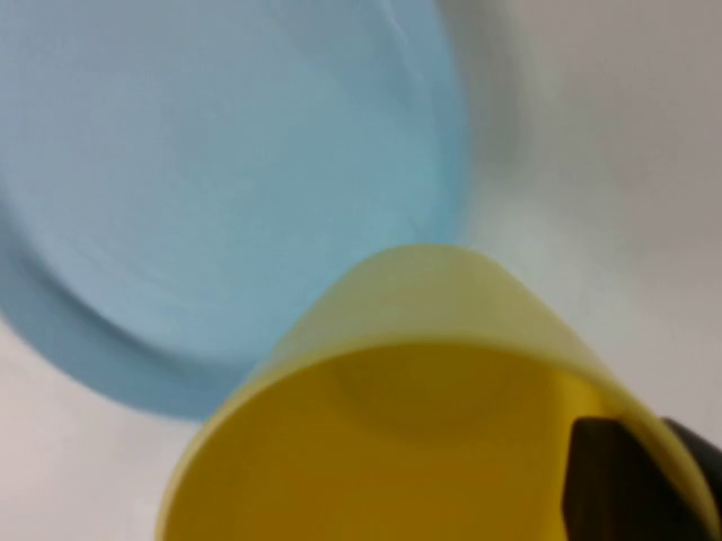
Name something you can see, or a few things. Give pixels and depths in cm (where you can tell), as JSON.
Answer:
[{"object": "cup", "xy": [429, 441]}, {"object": "plate", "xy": [203, 192], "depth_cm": 25.6}]

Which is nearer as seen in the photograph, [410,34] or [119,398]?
[410,34]

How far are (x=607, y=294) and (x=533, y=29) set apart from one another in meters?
0.098

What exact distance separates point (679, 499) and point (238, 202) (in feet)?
0.643

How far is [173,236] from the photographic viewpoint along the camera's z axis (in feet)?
0.862

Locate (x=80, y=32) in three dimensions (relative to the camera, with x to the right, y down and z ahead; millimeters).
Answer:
(-97, -88, 246)

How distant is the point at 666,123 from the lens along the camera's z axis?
23.4 centimetres

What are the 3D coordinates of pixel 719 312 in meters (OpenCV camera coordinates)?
(0.134, 0.013, 0.250)

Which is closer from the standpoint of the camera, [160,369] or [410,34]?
[410,34]

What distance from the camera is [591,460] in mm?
101

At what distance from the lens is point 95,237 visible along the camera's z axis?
267 millimetres

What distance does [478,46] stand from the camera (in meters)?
0.232

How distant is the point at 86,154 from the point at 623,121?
0.194 m

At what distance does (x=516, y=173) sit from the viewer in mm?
243

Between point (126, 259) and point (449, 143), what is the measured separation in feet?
0.431

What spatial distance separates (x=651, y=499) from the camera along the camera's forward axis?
0.283ft

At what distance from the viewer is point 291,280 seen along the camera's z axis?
0.260 meters
